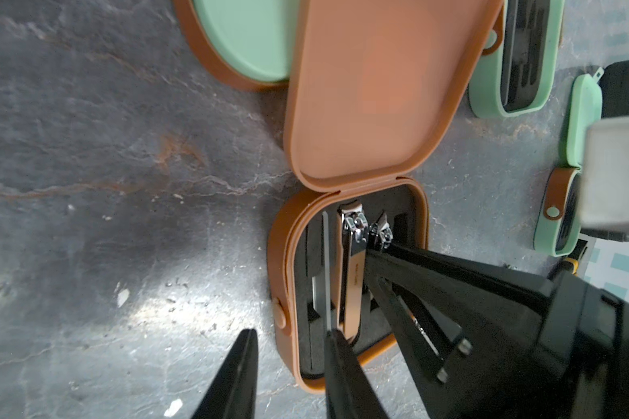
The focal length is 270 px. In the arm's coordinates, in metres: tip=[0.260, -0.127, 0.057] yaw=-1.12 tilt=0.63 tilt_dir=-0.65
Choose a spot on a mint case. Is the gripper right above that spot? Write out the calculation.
Mint case: pixel (242, 22)
Spot straight below the gripper: (238, 287)
Error right in the picture ≈ -0.006 m
Error up in the picture ≈ 0.102 m
Picture right, in the arm's axes = (cos(yaw), sin(yaw)) = (cos(-1.12), sin(-1.12)) = (0.436, -0.900)
Picture up, in the arm's axes = (-sin(yaw), cos(yaw)) = (0.900, 0.436)
Move = error right × picture right + error up × picture up = -0.006 × (0.436, -0.900) + 0.102 × (0.900, 0.436) = (0.089, 0.050) m
Target = tip + move = (0.260, -0.127) + (0.089, 0.050) = (0.349, -0.077) m
Distance to move = √(0.089² + 0.050²) = 0.102 m
Lined up (within 0.02 m)? 0.102 ≥ 0.02, so no
